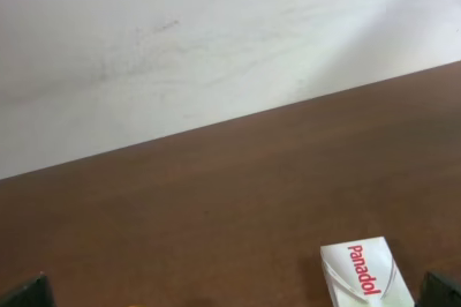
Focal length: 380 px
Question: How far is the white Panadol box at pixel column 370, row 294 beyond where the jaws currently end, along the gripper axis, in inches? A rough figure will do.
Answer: 5 in

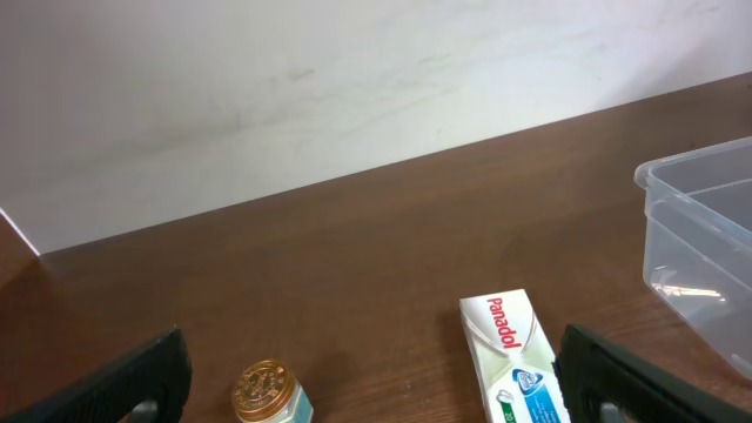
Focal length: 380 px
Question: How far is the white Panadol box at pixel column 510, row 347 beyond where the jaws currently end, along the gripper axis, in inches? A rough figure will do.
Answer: 5 in

